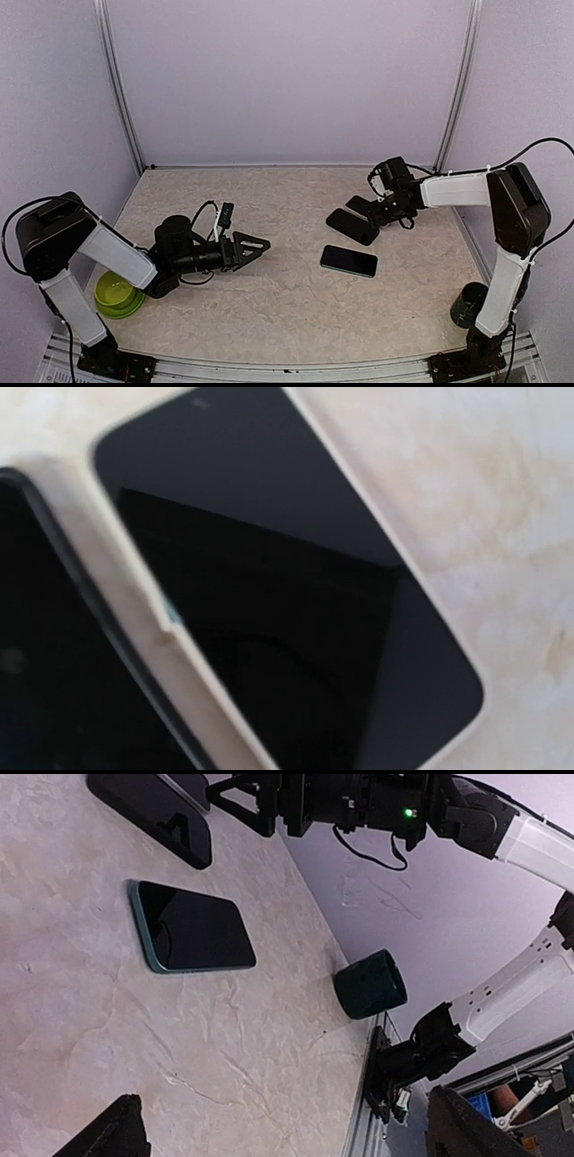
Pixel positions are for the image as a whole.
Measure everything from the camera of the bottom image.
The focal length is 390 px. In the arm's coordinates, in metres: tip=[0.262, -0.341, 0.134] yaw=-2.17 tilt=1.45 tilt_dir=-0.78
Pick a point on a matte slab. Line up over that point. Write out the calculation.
Matte slab: pixel (148, 803)
Where the gripper would land: (58, 1155)
Gap right in the picture ≈ -0.049 m (as if seen from straight overhead; perspective puts the point's pixel right of the landing spot)
Gap up in the picture ≈ 0.279 m
Picture right, in the arm's axes = (cos(yaw), sin(yaw)) = (cos(-2.17), sin(-2.17)) = (-0.564, -0.826)
Picture up, in the arm's axes = (-sin(yaw), cos(yaw)) = (0.826, -0.564)
Move = gap right × picture right + gap up × picture up = -0.049 × (-0.564, -0.826) + 0.279 × (0.826, -0.564) = (0.258, -0.117) m
Target = tip + move = (0.262, -0.341) + (0.258, -0.117) = (0.520, -0.458) m
Distance to move = √(0.258² + (-0.117)²) = 0.283 m
Lined up before moving (within 0.02 m)? 0.283 ≥ 0.02, so no
